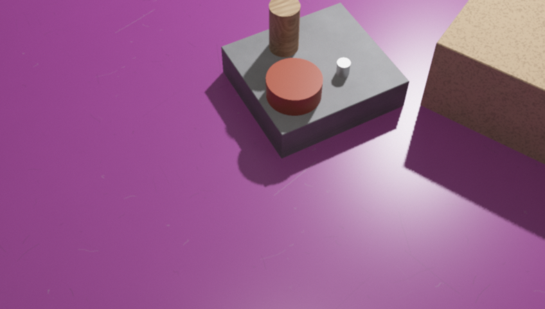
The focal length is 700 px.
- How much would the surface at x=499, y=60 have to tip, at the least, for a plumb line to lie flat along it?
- 90 deg.
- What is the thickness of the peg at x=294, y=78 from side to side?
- 5 cm.
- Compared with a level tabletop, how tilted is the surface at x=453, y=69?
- 90 deg.
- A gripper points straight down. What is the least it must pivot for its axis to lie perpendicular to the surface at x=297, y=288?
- 0 deg.
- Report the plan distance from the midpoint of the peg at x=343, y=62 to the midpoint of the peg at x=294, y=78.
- 5 cm.
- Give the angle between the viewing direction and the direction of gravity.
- 37 deg.
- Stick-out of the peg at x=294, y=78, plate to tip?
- 2 cm.
